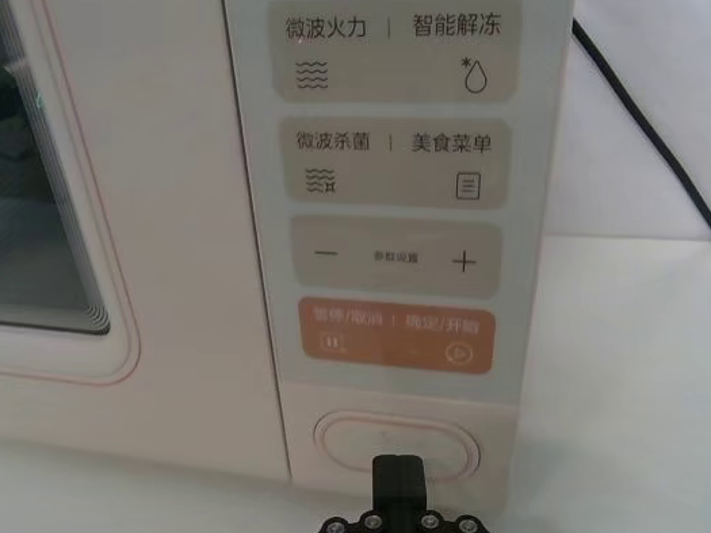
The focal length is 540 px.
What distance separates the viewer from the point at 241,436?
20.0cm

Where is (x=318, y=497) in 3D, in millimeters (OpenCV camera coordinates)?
(-15, 96, 218)

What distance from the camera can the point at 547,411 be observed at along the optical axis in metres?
0.258

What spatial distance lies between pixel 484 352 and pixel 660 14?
1.076 feet

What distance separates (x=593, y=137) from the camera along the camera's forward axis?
0.409 metres

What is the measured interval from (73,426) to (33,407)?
0.062 ft

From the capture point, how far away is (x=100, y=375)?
0.669ft

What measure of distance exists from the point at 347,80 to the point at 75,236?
0.107m

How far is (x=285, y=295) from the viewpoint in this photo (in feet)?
0.538

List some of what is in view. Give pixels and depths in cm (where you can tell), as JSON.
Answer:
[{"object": "black power cable", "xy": [638, 110]}, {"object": "orange key", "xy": [397, 334], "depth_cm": 16.1}, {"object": "wide cream button", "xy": [344, 443], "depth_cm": 18.8}]

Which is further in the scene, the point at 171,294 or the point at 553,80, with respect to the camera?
the point at 171,294

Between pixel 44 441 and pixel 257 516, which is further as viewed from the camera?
pixel 44 441

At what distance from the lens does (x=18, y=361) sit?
0.696ft

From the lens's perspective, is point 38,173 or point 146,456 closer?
point 38,173

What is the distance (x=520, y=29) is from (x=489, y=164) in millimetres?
31

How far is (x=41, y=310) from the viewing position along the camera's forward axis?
0.198m

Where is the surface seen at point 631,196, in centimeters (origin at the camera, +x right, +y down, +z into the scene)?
(22.2, -5.6, 42.2)

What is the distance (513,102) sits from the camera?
0.124 m
